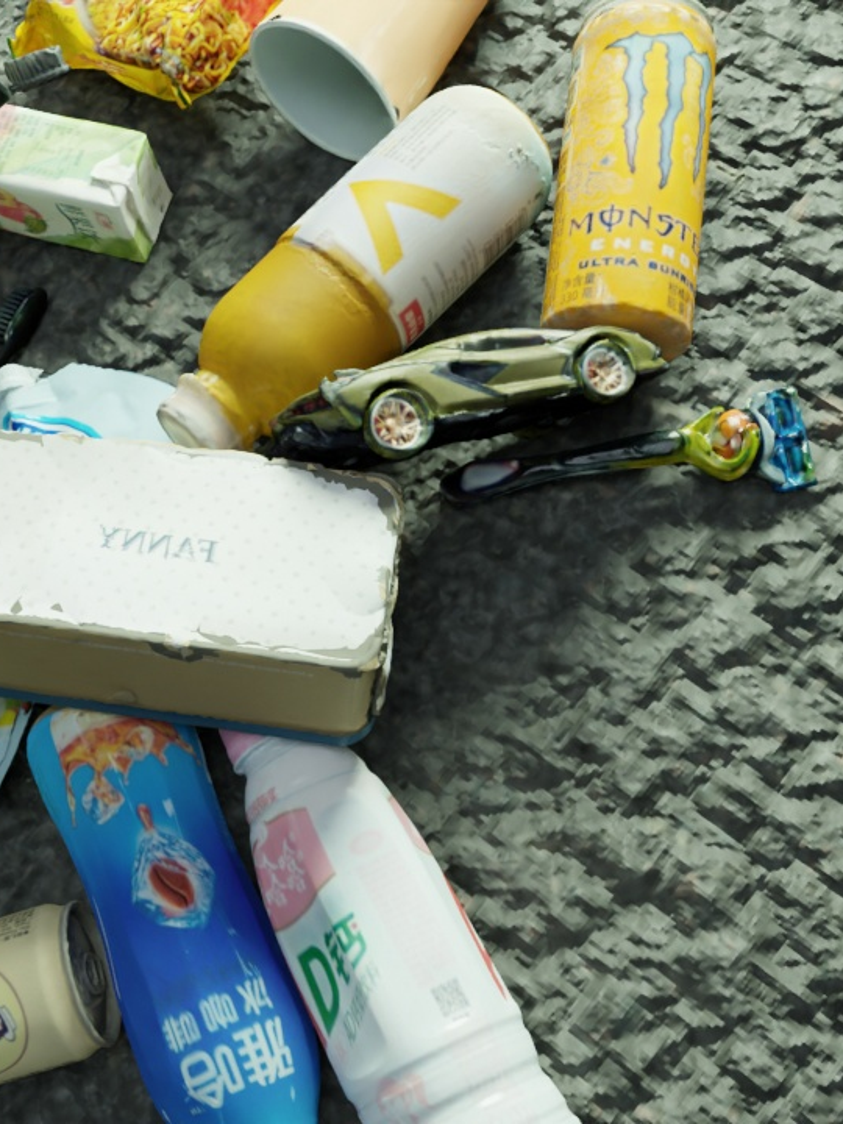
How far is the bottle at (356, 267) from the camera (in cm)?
57.8
